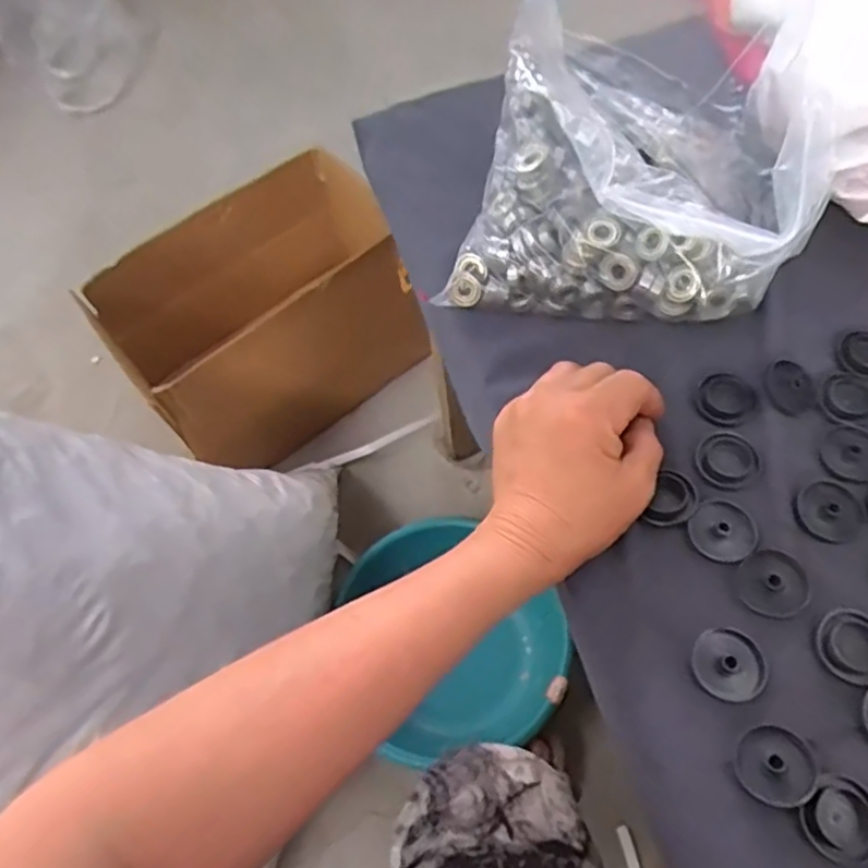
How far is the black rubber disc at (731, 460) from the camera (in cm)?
38.6
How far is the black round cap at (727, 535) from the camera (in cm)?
36.4
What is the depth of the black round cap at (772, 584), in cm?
34.9
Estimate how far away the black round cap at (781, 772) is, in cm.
31.0
